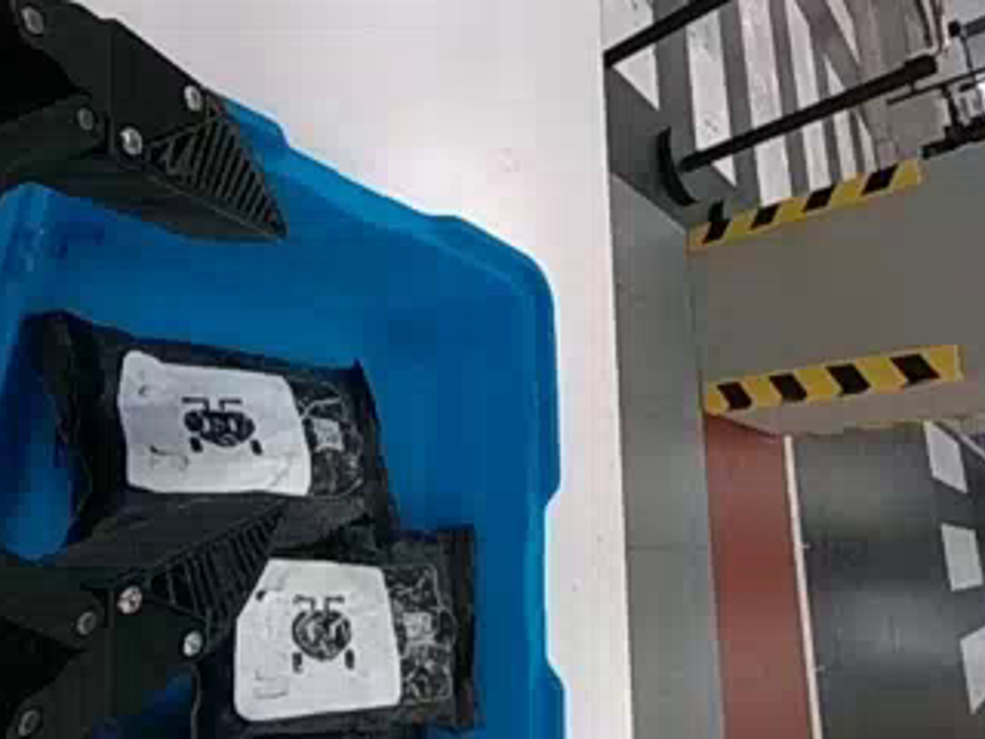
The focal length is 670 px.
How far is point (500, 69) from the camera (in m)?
0.493
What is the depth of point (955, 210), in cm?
199.9
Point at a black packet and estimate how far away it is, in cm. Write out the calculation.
Location: (192, 420)
Endpoints: (60, 427), (377, 437)
Apparent size = √((377 − 60)² + (437 − 427)²) = 317 px
Actual size ≈ 11.9 cm
Distance from the camera = focal length × actual size / apparent size = 670 × 11.9 / 317 = 25.2 cm
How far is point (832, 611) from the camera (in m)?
3.197
